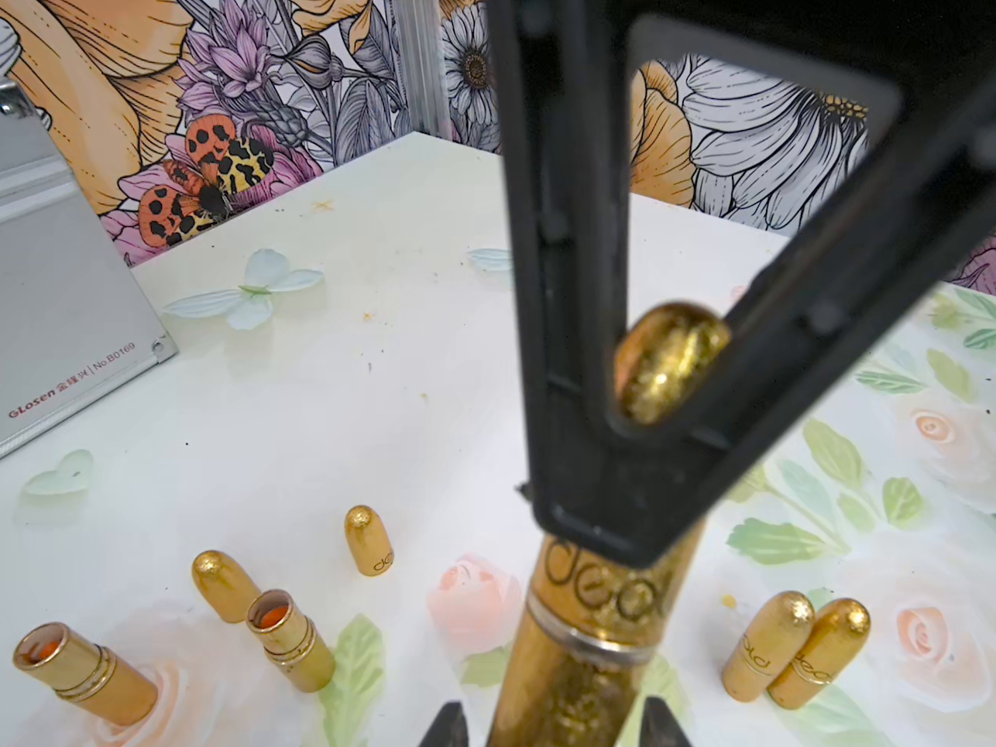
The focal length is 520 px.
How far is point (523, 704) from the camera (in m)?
0.082
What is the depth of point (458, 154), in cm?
63.8
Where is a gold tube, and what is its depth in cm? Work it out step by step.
Pixel: (75, 666)
Opposite edges: (22, 638), (150, 710)
Apparent size = √((150 − 22)² + (710 − 638)²) = 147 px
True size ≈ 5.9 cm
Distance from the camera = focal length × true size / apparent size = 520 × 5.9 / 147 = 20.9 cm
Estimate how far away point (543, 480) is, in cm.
6.6
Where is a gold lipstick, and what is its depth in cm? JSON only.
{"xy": [282, 628], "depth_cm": 20.1}
